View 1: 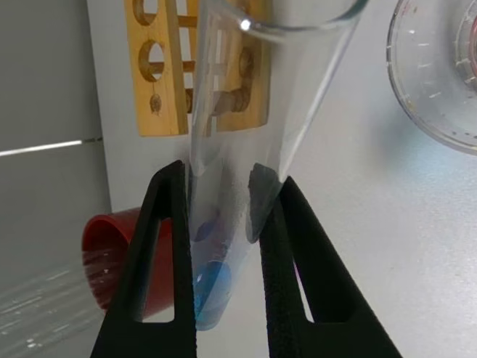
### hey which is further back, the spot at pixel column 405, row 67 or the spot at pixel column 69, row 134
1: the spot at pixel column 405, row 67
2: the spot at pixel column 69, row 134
2

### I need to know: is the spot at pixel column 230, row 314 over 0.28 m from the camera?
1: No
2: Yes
2

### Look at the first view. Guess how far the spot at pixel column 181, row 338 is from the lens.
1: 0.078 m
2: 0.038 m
1

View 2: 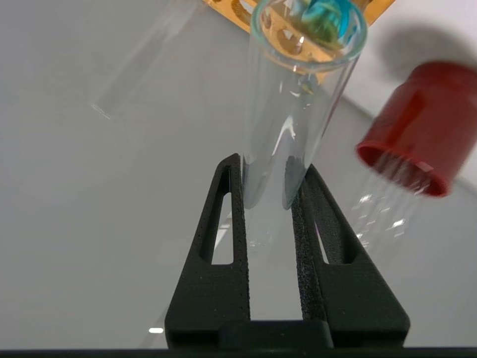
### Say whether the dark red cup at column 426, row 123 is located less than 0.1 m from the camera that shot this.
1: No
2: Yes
1

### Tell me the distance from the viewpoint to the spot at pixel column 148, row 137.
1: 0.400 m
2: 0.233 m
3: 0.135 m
1

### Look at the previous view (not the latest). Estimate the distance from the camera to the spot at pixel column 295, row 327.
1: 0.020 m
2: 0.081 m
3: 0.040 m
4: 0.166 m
2

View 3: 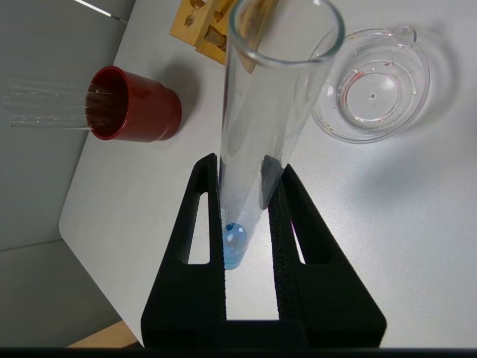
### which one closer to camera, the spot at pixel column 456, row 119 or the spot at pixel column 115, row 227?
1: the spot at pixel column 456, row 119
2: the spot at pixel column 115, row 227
1

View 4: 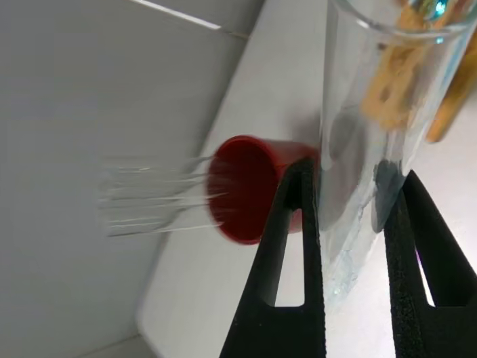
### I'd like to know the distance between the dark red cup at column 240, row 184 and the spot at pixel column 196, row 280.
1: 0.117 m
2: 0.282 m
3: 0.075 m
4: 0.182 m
4

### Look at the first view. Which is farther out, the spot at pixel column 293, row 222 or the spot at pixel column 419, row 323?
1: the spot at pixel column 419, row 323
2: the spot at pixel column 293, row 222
1

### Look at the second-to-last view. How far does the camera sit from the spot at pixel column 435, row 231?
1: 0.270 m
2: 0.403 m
1

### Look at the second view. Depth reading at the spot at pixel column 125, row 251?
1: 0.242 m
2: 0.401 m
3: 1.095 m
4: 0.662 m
2

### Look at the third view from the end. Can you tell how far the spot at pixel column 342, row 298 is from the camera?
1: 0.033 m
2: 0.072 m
2

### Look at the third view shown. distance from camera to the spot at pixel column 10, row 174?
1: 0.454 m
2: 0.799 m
1

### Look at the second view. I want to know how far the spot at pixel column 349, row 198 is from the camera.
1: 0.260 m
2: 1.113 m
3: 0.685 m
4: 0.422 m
4

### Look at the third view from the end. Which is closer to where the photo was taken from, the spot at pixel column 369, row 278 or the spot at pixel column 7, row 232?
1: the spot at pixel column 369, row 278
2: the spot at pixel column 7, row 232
1

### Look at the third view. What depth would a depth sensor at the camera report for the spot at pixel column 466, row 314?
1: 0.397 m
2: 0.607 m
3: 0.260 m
3

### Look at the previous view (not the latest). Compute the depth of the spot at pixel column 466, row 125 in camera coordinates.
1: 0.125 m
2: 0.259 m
2

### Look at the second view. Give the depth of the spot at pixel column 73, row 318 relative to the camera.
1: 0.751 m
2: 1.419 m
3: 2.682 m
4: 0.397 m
4

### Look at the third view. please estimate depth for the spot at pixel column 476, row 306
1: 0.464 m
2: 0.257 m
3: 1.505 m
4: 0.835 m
2

